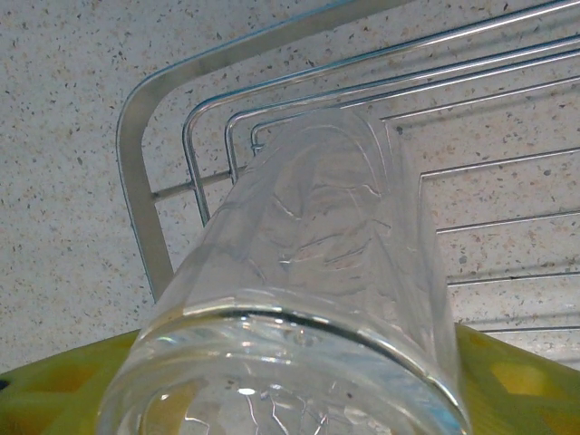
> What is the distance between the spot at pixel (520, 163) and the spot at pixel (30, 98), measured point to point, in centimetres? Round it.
31 cm
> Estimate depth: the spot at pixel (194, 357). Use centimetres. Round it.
6 cm
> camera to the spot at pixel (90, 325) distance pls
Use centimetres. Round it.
28 cm
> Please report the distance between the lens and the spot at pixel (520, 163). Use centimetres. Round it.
19 cm
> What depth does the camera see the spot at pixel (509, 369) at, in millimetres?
62 mm
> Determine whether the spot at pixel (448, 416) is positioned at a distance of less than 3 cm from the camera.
no
